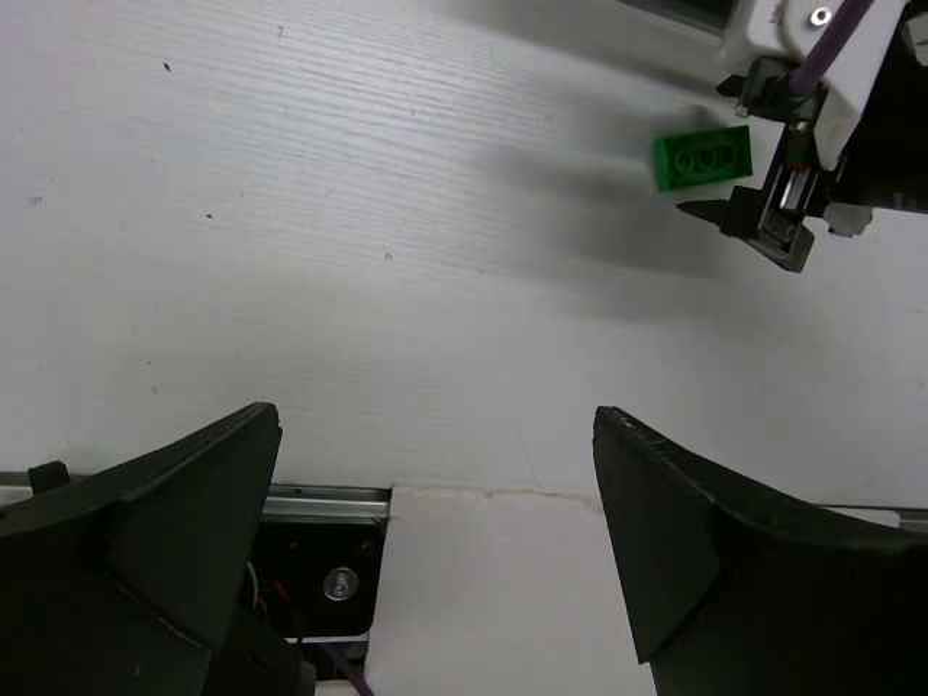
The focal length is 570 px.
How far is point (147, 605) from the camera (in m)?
0.089
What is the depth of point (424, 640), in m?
0.351
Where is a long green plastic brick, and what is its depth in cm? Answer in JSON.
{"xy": [711, 155], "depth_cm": 34.9}
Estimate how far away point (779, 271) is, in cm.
38.7
